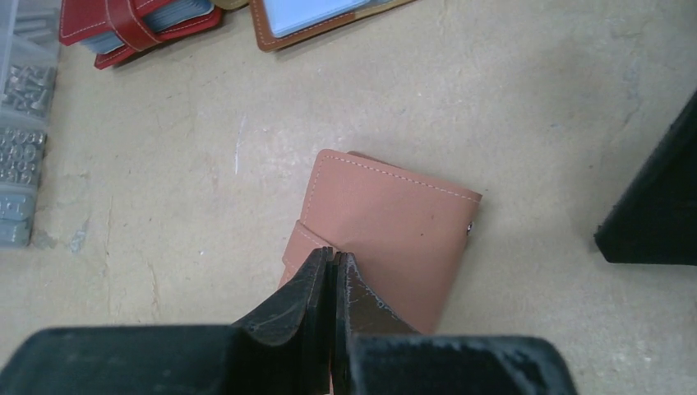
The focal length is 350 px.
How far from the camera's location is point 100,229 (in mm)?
244

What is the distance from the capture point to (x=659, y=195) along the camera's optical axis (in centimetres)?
11.3

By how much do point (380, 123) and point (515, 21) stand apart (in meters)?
0.082

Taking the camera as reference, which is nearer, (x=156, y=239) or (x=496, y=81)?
(x=496, y=81)

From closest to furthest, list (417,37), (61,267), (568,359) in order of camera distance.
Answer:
1. (568,359)
2. (417,37)
3. (61,267)

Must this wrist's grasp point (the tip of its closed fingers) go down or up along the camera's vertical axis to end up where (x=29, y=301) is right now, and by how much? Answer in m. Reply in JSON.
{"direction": "down", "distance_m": 0.051}

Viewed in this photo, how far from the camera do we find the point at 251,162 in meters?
0.211

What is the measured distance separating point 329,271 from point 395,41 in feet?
0.434

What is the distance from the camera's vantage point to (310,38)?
0.206 meters

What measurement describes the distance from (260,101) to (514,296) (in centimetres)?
17.4

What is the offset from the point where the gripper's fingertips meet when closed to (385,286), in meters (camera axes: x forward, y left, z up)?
(0.005, -0.022, -0.013)

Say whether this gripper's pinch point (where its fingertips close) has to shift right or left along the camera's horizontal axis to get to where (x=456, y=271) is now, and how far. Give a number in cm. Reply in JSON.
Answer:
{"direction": "right", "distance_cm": 5.3}

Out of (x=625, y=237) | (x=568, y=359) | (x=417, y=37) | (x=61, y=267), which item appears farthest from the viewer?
(x=61, y=267)

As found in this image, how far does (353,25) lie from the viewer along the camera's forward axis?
7.80 inches

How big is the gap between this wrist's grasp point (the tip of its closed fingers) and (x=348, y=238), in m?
0.014

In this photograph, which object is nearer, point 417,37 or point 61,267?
point 417,37

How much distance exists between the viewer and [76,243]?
250mm

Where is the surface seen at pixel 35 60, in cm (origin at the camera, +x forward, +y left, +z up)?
(25.7, 23.4, 10.3)

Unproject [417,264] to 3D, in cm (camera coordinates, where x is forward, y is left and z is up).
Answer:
(15.2, -2.7, -2.7)

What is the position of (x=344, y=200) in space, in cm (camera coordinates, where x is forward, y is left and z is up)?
(16.1, 0.4, 0.0)

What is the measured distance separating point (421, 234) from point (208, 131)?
0.152 m

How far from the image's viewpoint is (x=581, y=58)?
161mm

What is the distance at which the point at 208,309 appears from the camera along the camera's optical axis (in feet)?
0.692

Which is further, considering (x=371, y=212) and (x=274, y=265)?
(x=274, y=265)

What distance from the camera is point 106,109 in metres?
0.252

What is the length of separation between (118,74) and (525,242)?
28.6 cm

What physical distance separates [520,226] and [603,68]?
8.0 cm
